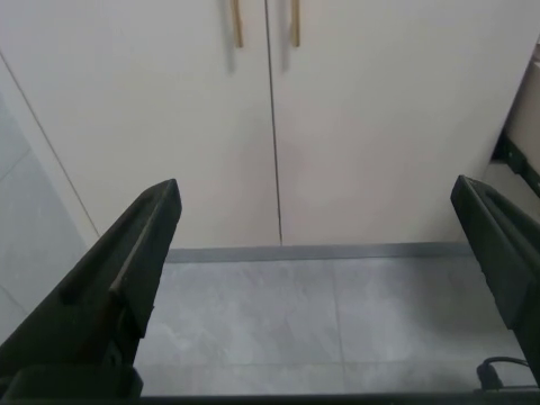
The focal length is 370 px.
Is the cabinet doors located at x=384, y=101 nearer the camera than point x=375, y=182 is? yep
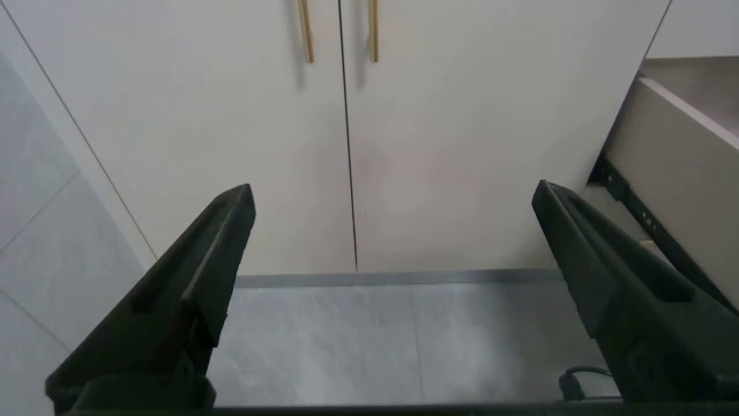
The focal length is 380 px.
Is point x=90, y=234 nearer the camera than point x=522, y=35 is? nope
